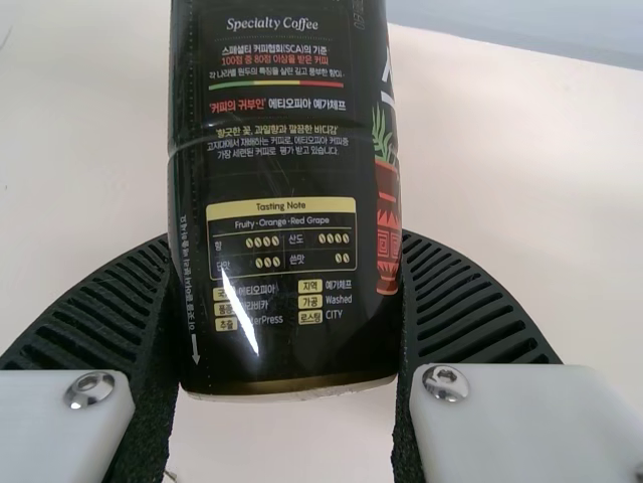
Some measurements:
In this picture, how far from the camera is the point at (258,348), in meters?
Looks like 0.085 meters.
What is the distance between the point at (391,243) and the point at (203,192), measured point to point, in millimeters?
The distance is about 45 millimeters.
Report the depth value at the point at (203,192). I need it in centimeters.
It's roughly 8.8 centimeters from the lens.
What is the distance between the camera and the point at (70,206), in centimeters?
It's roughly 23.0 centimeters from the lens.
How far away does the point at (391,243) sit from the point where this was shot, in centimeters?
Looks like 9.6 centimeters.
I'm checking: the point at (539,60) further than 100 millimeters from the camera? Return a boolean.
True
